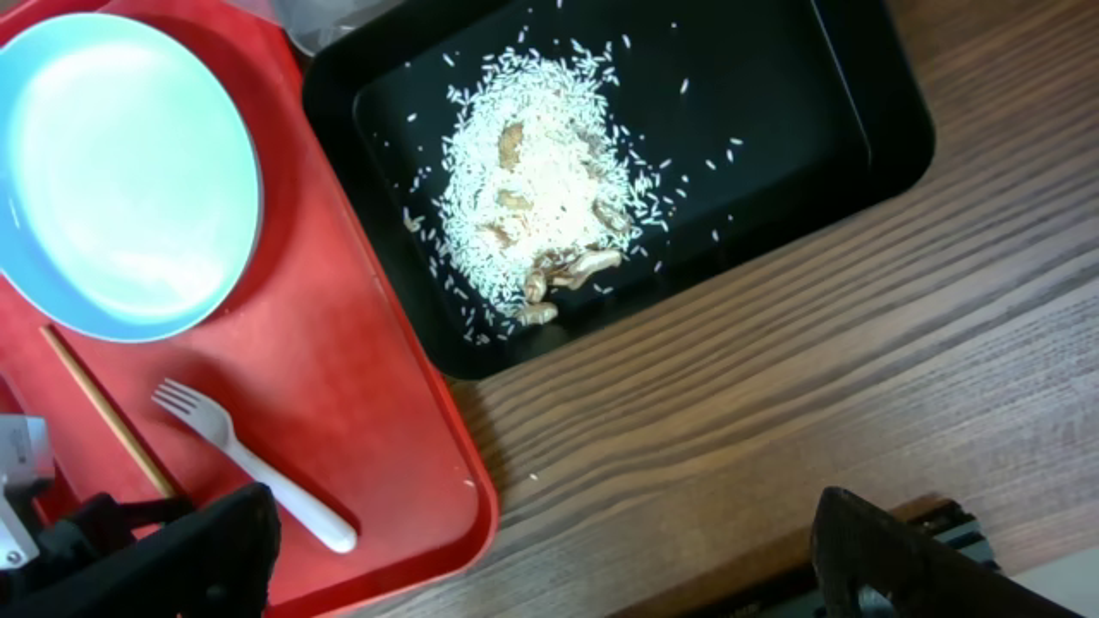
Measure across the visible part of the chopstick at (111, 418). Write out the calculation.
Actual size: about 13.9 cm
Endpoints: (43, 327), (171, 497)
Size in pixels = sqrt((171 - 43)^2 + (497 - 327)^2) = 213 px
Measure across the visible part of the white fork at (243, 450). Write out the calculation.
Actual size: about 16.1 cm
Endpoints: (163, 383), (354, 543)
Size in pixels = sqrt((354 - 163)^2 + (543 - 383)^2) = 249 px
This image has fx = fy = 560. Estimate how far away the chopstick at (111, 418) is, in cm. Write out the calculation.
Distance from the camera = focal length * actual size / size in pixels = 560 * 13.9 / 213 = 36.5 cm
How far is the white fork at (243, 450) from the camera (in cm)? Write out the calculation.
Distance from the camera = focal length * actual size / size in pixels = 560 * 16.1 / 249 = 36.2 cm
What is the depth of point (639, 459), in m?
0.337
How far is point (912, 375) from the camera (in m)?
0.311
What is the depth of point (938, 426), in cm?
31.4
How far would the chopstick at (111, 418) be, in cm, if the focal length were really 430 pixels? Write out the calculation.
Distance from the camera = focal length * actual size / size in pixels = 430 * 13.9 / 213 = 28.1 cm
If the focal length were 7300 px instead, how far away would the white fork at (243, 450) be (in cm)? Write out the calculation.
Distance from the camera = focal length * actual size / size in pixels = 7300 * 16.1 / 249 = 472.0 cm
